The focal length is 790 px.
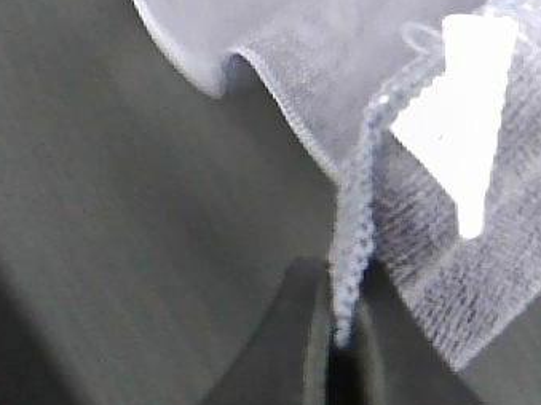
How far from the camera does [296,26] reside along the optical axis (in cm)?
41.2

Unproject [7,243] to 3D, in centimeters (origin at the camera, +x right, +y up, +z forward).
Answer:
(-13.2, -1.9, 41.7)

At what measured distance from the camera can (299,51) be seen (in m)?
0.41

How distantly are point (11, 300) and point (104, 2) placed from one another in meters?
0.17

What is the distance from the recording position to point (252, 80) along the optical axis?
16.64 inches

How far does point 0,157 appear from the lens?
1.398 ft

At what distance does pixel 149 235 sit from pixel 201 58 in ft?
0.32

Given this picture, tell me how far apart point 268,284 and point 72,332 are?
9.7cm

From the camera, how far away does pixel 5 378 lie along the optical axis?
405mm

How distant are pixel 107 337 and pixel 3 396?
0.177 ft

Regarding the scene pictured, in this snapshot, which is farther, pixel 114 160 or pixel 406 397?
pixel 114 160

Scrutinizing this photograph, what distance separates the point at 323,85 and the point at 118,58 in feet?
0.38

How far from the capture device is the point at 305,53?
0.41m

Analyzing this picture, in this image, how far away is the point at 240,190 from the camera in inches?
16.24

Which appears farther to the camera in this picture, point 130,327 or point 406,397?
point 130,327

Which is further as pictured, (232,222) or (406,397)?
(232,222)

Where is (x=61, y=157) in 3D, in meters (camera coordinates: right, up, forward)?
(-0.109, 0.025, 0.424)

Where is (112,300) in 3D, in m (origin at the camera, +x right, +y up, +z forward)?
(-0.077, -0.047, 0.407)

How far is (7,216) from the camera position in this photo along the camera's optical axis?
0.42 metres

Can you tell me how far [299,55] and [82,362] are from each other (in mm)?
185

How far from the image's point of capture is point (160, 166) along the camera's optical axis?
0.42 metres
